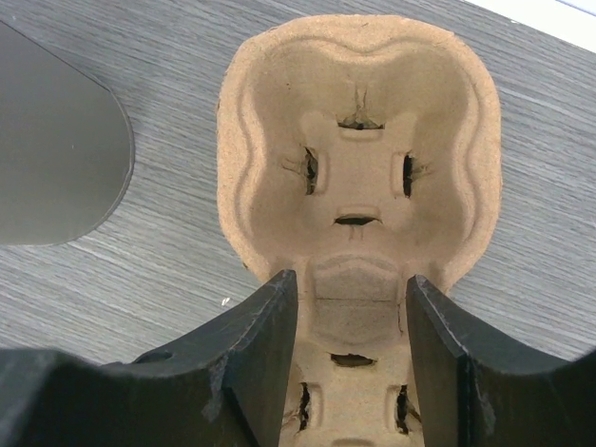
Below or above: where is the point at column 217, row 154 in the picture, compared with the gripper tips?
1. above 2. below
1
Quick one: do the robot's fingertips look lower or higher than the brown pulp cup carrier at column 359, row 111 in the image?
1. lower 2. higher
1
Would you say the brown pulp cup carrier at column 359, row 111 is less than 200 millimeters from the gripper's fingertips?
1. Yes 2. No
1
